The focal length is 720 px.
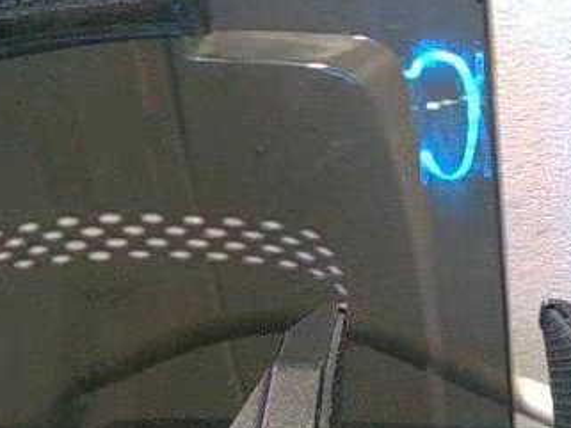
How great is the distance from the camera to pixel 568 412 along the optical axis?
0.096 m

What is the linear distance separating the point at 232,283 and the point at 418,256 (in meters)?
0.102

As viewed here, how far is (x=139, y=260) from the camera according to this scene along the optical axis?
1.269ft

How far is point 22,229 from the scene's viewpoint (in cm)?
39.8

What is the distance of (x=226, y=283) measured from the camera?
0.377 meters

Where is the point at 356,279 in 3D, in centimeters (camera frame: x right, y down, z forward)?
(3.5, 3.2, 34.4)

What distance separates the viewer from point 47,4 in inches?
13.61

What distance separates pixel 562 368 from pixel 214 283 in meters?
0.290

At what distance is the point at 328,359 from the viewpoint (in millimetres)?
90

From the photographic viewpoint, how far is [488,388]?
0.336 m

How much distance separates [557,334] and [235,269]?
27.8 centimetres

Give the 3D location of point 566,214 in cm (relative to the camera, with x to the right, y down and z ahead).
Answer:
(19.7, 0.0, 48.1)

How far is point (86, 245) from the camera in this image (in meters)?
0.393

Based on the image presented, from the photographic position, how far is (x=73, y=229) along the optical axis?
391mm

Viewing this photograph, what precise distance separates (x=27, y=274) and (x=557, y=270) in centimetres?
34.0

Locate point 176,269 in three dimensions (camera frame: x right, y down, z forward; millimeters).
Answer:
(-56, 29, 384)
